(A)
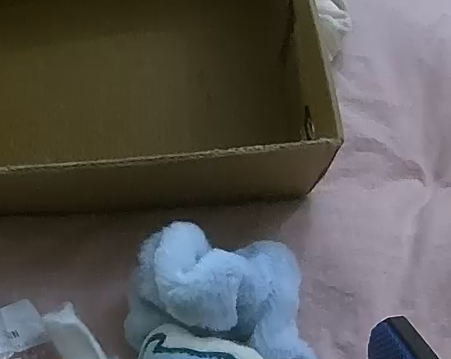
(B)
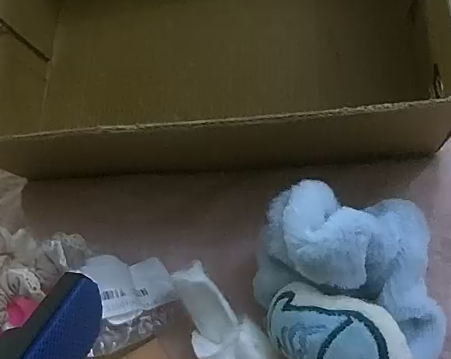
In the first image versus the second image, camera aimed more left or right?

Right.

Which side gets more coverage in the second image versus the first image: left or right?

Left.

